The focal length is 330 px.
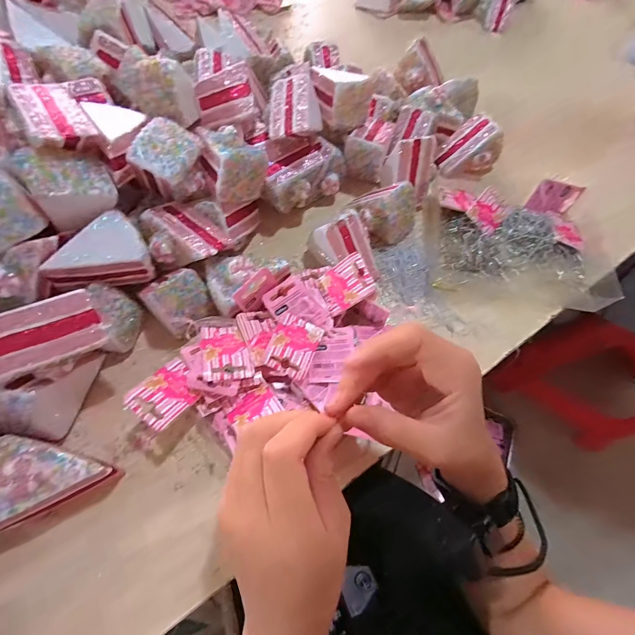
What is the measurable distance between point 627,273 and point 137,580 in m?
0.842

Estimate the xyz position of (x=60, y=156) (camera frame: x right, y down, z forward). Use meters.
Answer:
(-0.227, -0.142, 0.295)

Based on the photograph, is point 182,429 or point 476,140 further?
point 476,140

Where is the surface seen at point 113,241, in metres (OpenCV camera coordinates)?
(-0.191, -0.071, 0.313)

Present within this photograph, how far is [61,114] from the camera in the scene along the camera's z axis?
0.298 meters

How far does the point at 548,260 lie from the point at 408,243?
0.579 feet

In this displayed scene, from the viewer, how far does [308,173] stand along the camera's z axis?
0.412 meters

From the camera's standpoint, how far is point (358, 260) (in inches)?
12.99

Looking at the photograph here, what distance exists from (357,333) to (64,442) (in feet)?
0.957

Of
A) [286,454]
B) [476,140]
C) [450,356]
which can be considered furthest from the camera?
[476,140]

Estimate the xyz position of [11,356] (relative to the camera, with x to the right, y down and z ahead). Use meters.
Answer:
(-0.232, 0.030, 0.254)

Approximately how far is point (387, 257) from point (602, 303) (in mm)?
247

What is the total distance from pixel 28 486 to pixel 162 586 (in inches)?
5.37

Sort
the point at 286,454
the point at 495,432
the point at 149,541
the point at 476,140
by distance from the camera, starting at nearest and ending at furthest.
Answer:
the point at 286,454 → the point at 149,541 → the point at 476,140 → the point at 495,432

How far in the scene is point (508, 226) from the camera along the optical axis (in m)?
0.440

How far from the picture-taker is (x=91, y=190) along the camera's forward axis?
0.994 feet

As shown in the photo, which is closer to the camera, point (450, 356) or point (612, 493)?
point (450, 356)

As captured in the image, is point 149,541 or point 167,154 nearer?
point 149,541

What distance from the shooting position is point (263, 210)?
0.432 meters

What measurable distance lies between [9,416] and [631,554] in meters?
2.096

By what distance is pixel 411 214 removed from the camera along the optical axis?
417 mm

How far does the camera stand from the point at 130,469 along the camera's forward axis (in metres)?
0.302

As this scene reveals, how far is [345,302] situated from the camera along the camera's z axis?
1.119 feet
